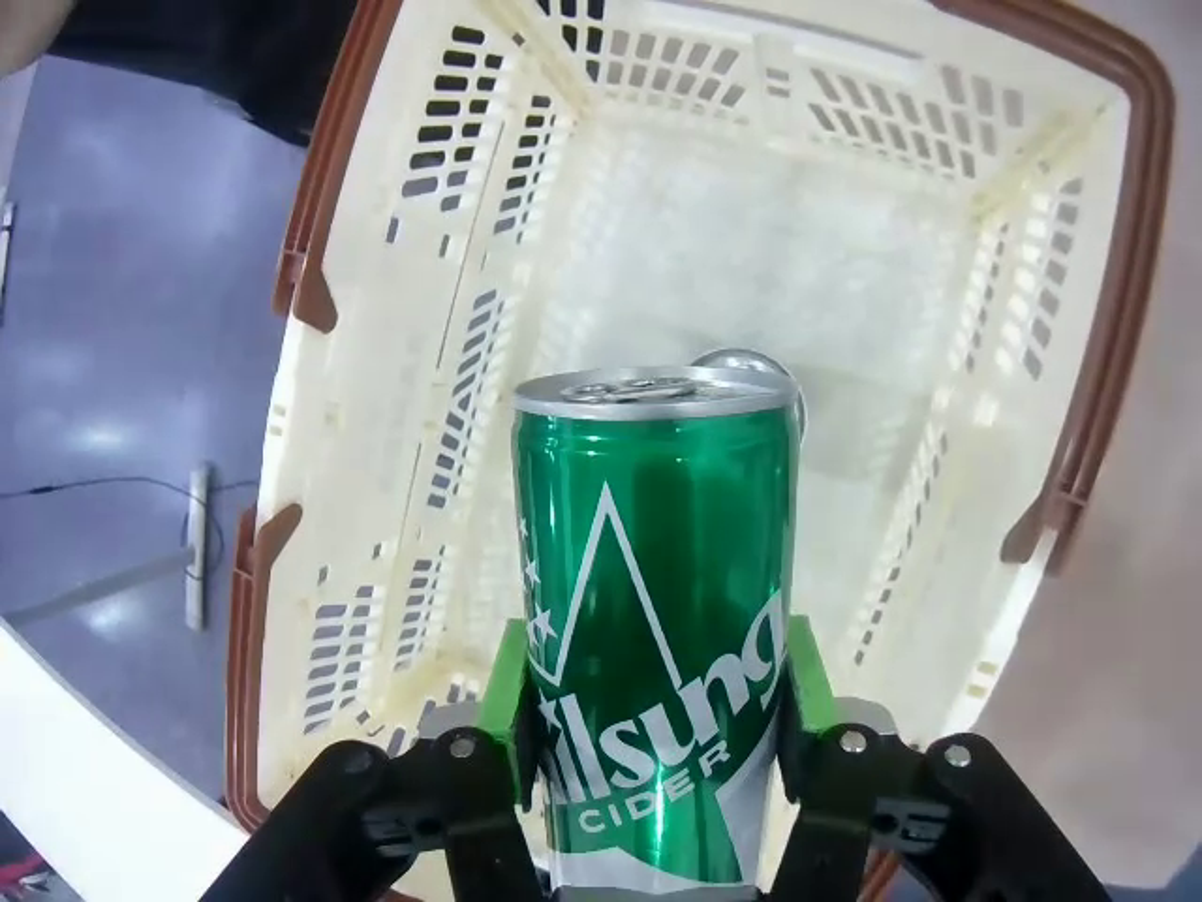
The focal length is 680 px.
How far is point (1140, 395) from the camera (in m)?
0.30
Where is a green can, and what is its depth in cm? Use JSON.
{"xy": [658, 474], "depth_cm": 9.8}
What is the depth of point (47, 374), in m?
1.79
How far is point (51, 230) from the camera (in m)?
1.71
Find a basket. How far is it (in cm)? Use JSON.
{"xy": [898, 198], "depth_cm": 32.3}
